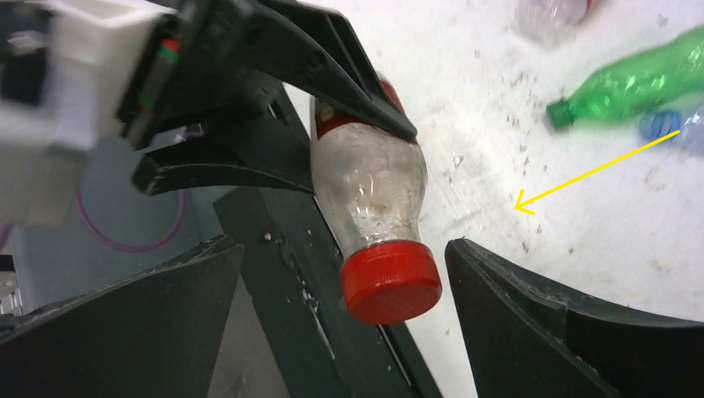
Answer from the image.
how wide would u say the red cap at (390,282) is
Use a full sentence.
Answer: A grasp on the red cap at (390,282) requires a jaw opening of about 38 millimeters.
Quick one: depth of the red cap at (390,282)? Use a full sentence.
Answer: Looking through the camera, the red cap at (390,282) is about 132 millimeters away.
